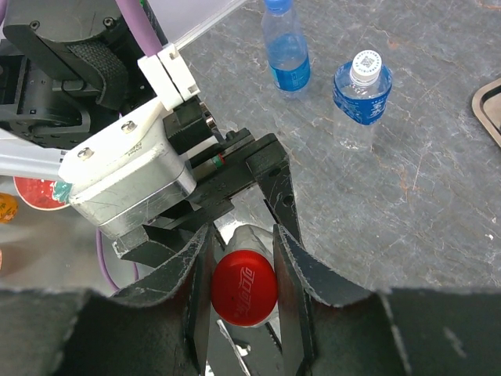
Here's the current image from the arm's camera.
Operator: Pulled directly away from the camera, would the red cap located at (x=244, y=289) lead the way ahead of the white cap located at (x=368, y=63)?
Robot: no
Operator: If this photo were printed on clear film and viewed from the back, would the red cap located at (x=244, y=289) be on the left or right of the white cap located at (x=368, y=63)?
Robot: right
Operator: If the arms must not cross, with one working from the image's left and the other from its right, which object goes to the left arm, the white cap located at (x=368, y=63) or the red cap located at (x=244, y=289)?
Robot: the red cap
